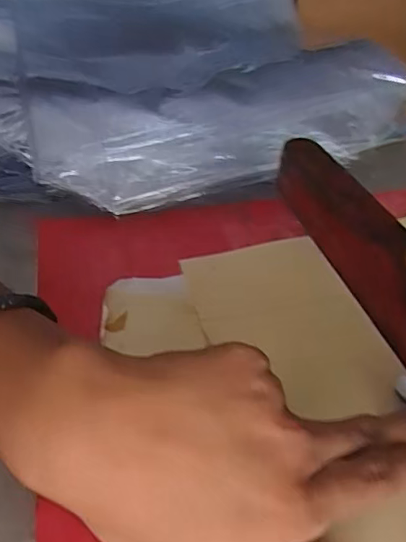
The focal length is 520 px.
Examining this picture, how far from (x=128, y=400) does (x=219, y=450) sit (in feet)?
0.120

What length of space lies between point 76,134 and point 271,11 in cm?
28.9

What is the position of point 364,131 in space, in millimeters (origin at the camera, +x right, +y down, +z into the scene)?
(115, -100, 364)

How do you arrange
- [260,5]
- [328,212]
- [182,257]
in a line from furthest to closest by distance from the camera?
[260,5] → [182,257] → [328,212]

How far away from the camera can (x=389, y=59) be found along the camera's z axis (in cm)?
39.4

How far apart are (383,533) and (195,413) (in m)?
0.103

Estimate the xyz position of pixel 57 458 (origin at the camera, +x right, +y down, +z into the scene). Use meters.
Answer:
(-0.050, 0.064, 0.185)

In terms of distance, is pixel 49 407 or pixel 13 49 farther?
pixel 13 49

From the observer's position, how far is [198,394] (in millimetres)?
193

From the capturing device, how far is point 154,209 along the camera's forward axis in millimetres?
379

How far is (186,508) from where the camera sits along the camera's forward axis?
184 millimetres

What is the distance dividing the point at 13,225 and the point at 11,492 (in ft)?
0.647

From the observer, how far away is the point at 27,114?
35.4 centimetres

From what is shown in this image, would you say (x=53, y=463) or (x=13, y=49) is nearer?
(x=53, y=463)

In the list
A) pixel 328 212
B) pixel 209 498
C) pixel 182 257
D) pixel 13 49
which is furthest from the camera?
pixel 13 49

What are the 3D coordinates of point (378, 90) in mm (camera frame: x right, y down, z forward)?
(127, -131, 368)

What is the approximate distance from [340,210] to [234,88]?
0.164 metres

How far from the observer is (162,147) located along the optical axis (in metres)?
0.350

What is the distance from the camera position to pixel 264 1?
0.518 meters

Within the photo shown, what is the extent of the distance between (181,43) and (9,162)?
0.194 metres

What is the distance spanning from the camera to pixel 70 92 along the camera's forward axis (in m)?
0.369

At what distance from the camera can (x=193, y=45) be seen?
45.2 centimetres
